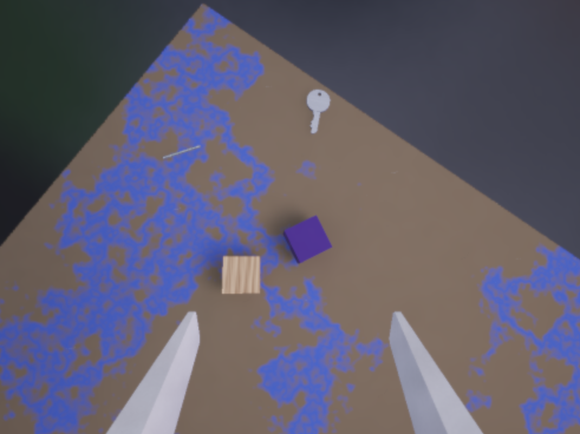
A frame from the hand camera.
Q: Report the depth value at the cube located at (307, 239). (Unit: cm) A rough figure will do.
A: Roughly 34 centimeters from the viewpoint.
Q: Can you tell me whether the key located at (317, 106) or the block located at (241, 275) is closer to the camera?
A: The block, I think.
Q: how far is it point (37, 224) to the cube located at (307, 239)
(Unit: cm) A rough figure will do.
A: Somewhere around 27 centimeters.
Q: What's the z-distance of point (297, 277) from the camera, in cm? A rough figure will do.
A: About 37 centimeters.
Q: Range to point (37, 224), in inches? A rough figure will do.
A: 14 inches, roughly.
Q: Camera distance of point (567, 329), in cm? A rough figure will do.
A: 38 centimeters, roughly.
